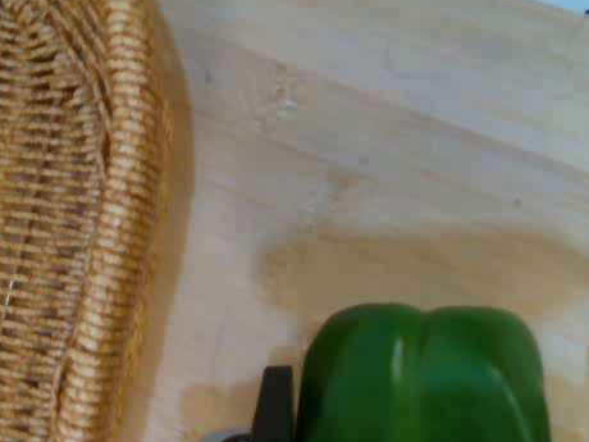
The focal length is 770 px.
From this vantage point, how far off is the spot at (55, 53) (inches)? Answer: ~10.8 inches.
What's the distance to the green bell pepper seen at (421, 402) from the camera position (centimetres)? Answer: ~17.6 centimetres.
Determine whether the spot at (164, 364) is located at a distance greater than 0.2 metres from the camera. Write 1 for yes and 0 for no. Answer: 1
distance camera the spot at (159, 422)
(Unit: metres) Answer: ~0.251 metres.
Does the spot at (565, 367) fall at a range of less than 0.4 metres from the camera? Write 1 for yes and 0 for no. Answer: 1
